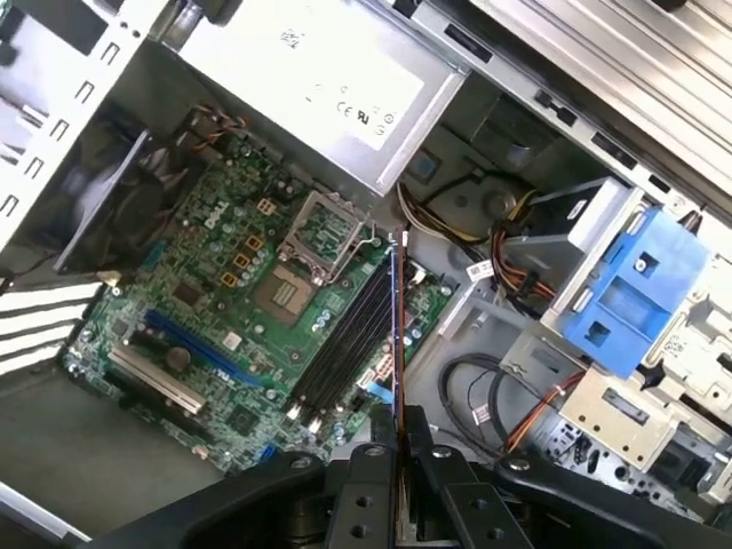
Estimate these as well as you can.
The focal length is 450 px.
**Distance of the point at (496, 438) from the lens? Roughly is fine.**
16 inches.

**Estimate how far from the lens the point at (621, 482) is. Roughly is fine.**
12 inches.

**I'd like to know the distance between the point at (621, 482) and the point at (650, 434). Roughly is fine.**
3 inches.

**Which object, the point at (681, 331) or the point at (498, 209), has more distance to the camera?**
The point at (498, 209).

**Please tell me the depth of the motherboard at (207, 310) as seen from the camera. Roughly is fine.**
15 inches.

**From where this photo was taken, how far away is the point at (650, 434)? Roughly is fine.**
10 inches.

**What's the range from the camera to the point at (573, 205)? Roughly is fine.**
10 inches.

